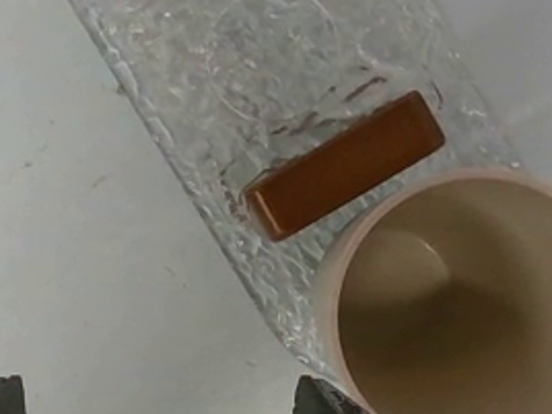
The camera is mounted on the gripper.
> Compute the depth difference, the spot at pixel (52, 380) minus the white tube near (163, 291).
Not in this picture.
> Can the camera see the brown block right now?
Yes.
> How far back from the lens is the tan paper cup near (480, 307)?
29.6cm.
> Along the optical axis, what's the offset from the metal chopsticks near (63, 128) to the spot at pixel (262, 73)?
No metal chopsticks in this image.
